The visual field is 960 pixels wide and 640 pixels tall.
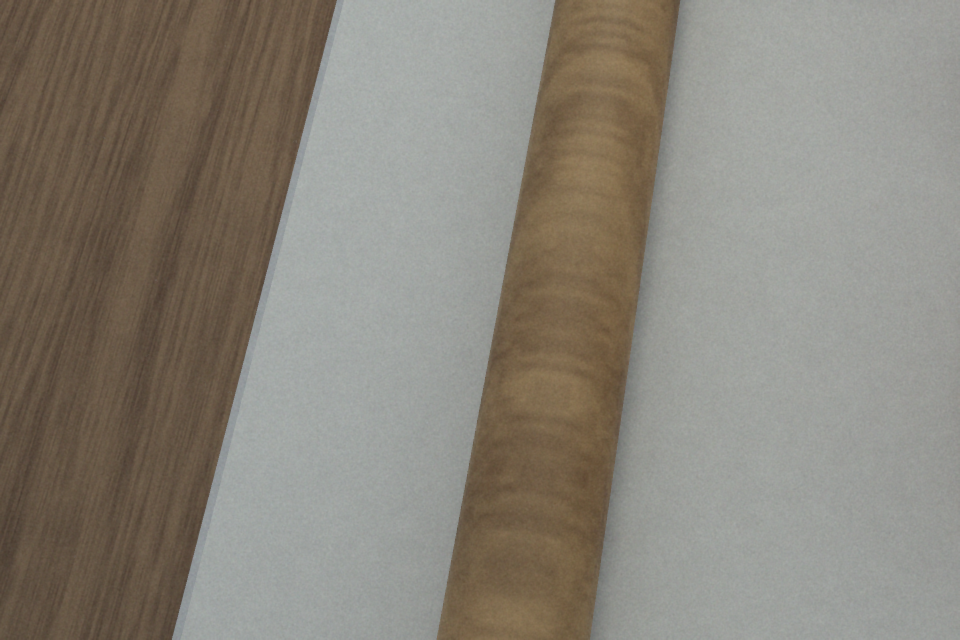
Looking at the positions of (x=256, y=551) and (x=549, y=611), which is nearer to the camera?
(x=549, y=611)

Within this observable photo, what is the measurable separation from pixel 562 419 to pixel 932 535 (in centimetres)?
7.2

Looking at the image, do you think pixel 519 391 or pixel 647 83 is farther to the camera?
pixel 647 83

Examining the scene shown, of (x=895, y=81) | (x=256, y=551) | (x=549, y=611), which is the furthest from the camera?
(x=895, y=81)

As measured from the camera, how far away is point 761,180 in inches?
12.82

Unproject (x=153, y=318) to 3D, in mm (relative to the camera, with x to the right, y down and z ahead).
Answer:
(-262, -1, 1309)

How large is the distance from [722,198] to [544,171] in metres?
0.044

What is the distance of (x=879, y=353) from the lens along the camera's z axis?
1.009 ft

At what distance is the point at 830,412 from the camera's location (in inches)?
11.89

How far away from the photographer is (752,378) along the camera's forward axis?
1.002ft

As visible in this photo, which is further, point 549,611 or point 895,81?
point 895,81

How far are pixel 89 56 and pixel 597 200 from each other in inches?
47.65

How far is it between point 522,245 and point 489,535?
57mm

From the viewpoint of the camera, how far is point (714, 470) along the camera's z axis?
11.69 inches

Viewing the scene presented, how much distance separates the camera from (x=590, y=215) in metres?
0.293

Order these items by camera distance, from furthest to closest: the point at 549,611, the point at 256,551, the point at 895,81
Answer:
the point at 895,81 > the point at 256,551 > the point at 549,611

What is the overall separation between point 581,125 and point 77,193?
112.3 centimetres

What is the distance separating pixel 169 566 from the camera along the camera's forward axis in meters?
1.212

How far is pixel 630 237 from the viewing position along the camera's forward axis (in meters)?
0.296

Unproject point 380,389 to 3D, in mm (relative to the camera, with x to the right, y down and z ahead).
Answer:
(-19, 13, 305)

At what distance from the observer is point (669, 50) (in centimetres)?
32.0

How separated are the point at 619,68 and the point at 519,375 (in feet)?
0.218

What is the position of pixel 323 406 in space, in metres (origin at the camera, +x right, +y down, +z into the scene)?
(-0.029, 0.016, 0.304)
